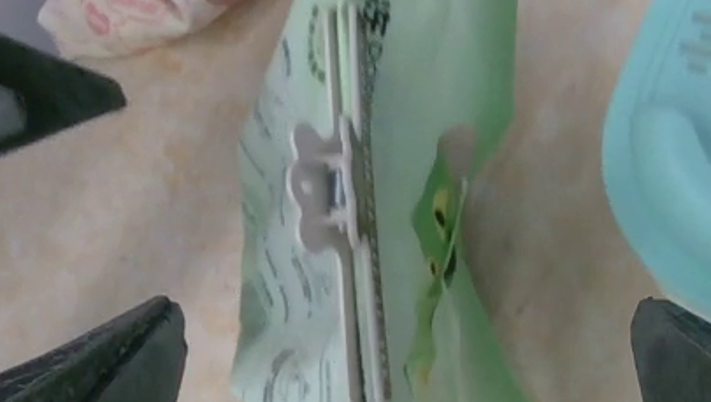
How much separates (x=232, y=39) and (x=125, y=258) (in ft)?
0.615

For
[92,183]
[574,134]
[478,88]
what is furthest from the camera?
[92,183]

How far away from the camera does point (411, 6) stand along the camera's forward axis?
31.2 centimetres

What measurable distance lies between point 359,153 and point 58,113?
149 millimetres

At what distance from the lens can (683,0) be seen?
0.311 metres

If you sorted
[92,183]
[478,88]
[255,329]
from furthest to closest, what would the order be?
[92,183] → [255,329] → [478,88]

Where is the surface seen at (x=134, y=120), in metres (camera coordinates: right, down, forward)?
(-0.177, -0.065, 0.636)

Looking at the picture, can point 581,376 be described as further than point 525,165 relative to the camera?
No

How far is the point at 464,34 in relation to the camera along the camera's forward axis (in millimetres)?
327

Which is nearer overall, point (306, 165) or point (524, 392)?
point (306, 165)

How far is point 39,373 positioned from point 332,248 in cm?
16.0

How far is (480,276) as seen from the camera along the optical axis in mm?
439

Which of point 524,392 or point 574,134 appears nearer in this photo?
point 524,392

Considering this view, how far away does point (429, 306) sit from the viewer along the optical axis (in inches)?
12.76

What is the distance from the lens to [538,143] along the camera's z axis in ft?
1.465

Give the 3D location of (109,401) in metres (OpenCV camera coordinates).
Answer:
(-0.037, 0.030, 0.118)

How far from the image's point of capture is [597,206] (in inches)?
16.36

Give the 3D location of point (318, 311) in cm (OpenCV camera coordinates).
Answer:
(-1.6, 5.0, 34.6)

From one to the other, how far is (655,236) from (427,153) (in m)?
0.102

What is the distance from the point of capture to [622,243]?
402mm

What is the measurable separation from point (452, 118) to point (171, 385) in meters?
0.216

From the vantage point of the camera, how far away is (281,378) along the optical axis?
0.330m

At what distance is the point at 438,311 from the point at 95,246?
0.366m
